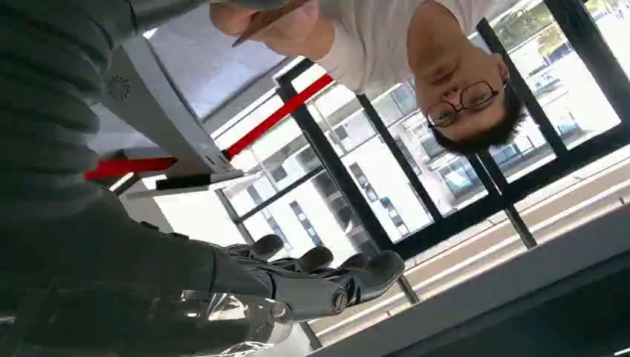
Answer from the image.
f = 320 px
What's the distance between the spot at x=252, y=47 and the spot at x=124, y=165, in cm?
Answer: 179.6 centimetres
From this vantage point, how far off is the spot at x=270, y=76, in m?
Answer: 3.225 metres
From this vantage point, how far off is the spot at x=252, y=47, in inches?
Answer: 99.8 inches
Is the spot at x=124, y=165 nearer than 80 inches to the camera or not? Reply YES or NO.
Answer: YES
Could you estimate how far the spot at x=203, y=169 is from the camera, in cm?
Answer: 117.8 centimetres
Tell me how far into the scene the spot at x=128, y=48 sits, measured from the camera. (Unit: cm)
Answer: 119.7 centimetres
